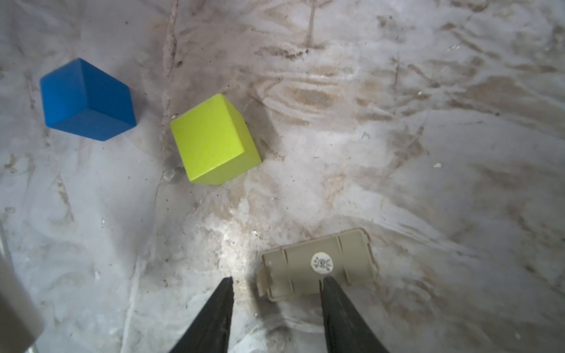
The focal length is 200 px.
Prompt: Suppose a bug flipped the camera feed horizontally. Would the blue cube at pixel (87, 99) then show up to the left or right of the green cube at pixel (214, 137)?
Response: right

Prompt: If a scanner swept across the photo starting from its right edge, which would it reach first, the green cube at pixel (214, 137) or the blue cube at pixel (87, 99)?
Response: the green cube

